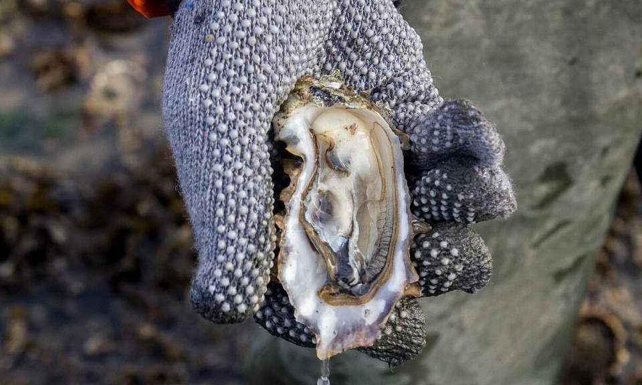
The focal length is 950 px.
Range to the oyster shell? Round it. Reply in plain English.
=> Approximately 37 centimetres.
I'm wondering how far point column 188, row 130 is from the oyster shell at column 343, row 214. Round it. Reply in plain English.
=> Somewhere around 7 centimetres.
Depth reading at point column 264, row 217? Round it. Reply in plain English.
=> 33 centimetres or so.
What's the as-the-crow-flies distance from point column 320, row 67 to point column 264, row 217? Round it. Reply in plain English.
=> About 7 centimetres, straight-line.
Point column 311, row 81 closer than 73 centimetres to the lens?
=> Yes.
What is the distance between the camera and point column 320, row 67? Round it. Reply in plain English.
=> 37 centimetres from the camera.
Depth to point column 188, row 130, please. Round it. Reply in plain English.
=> That's 33 centimetres.
